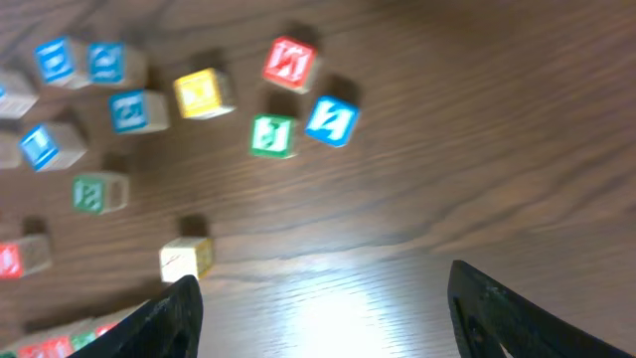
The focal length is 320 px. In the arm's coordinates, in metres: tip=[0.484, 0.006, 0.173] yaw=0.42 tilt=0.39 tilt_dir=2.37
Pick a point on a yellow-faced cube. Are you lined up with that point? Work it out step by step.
Yellow-faced cube: pixel (202, 89)
Going straight down, the gripper lands at: (348, 205)
Gap right in the picture: about -0.111 m
Gap up in the picture: about 0.092 m
Picture right, in the arm's axes = (cos(yaw), sin(yaw)) = (cos(0.42), sin(0.42)) = (0.913, 0.408)
Picture up, in the arm's axes = (-sin(yaw), cos(yaw)) = (-0.408, 0.913)
Move = gap right * picture right + gap up * picture up = -0.111 * (0.913, 0.408) + 0.092 * (-0.408, 0.913) = (-0.139, 0.039) m
New position = tip + move = (0.484, 0.006) + (-0.139, 0.039) = (0.345, 0.045) m
Length of the move = sqrt((-0.139)^2 + 0.039^2) = 0.144 m
Lined up (within 0.02 m)? 0.144 >= 0.02, so no
